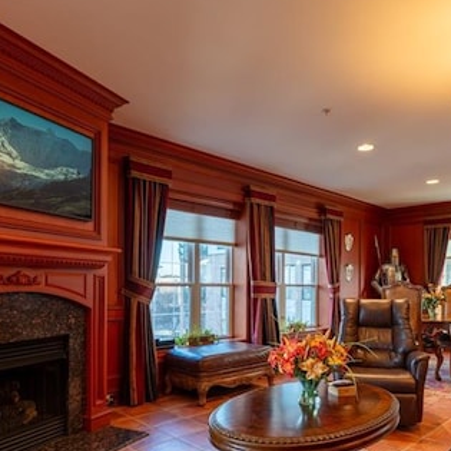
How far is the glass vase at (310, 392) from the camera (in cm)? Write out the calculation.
Edges: (309, 379), (309, 408)
Real size ≈ 16.7 cm
Apparent size = 408 - 379 = 29 px
Focal length ≈ 400 px
Distance from the camera = focal length × real size / apparent size = 400 × 16.7 / 29 = 230.3 cm
